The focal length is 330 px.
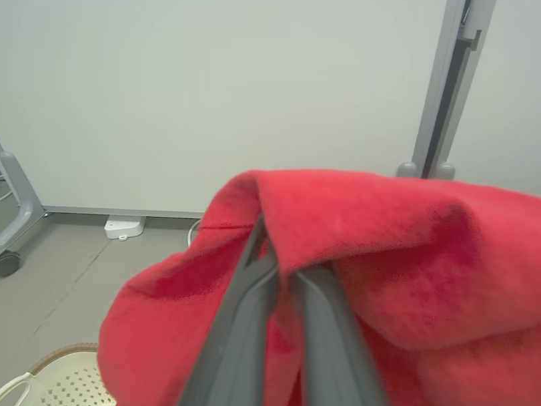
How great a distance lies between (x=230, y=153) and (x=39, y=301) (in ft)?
1.77

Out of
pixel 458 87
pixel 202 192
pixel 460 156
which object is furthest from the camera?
pixel 202 192

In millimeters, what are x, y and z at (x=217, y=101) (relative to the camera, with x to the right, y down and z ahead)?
(-106, -205, 665)

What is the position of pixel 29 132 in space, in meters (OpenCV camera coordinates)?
(-0.561, -0.164, 0.770)

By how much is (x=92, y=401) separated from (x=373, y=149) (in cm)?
67.8

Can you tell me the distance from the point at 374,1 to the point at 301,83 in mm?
182

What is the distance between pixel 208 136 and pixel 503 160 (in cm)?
63.0

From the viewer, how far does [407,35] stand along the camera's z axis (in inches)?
21.42

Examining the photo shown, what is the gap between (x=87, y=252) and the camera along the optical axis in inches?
33.98

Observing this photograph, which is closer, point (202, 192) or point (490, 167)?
point (490, 167)

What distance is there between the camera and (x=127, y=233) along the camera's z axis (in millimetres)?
900

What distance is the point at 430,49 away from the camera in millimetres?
551

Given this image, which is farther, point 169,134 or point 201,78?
point 169,134

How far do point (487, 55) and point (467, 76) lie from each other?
45 millimetres

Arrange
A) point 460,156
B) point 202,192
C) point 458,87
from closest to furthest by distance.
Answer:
point 458,87
point 460,156
point 202,192

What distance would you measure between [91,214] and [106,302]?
14.34 inches

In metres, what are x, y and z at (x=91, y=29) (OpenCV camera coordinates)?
(-0.334, -0.324, 0.612)

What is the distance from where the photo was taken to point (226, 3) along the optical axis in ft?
1.83

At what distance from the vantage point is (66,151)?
2.592 feet

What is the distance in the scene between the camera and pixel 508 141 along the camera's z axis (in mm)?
627

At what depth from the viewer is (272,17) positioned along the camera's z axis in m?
0.56

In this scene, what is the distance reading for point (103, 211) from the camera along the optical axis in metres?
0.89

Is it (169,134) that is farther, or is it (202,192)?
(202,192)
